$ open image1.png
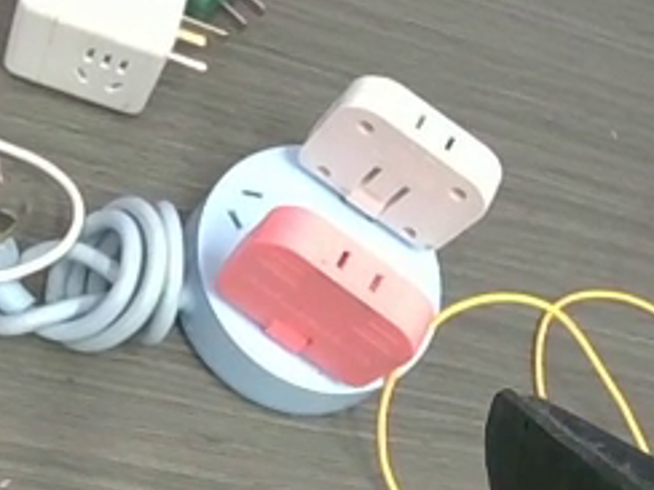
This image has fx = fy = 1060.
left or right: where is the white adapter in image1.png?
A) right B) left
B
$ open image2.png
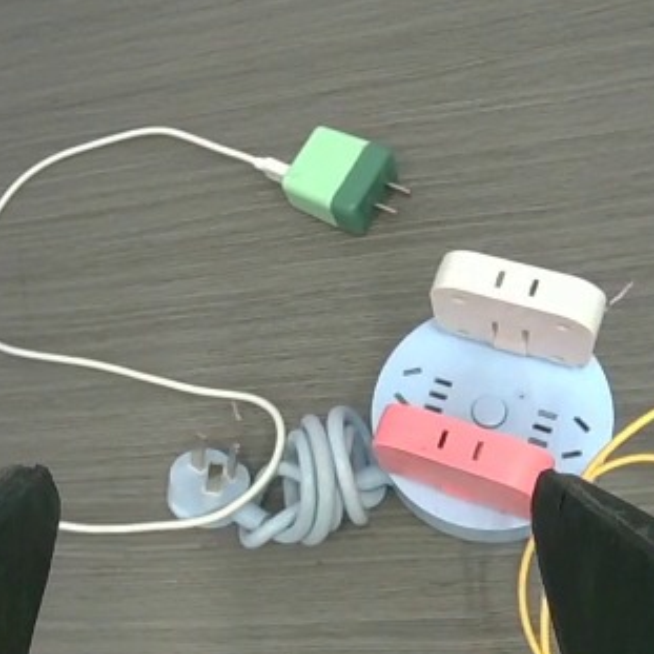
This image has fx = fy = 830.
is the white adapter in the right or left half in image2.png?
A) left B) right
B
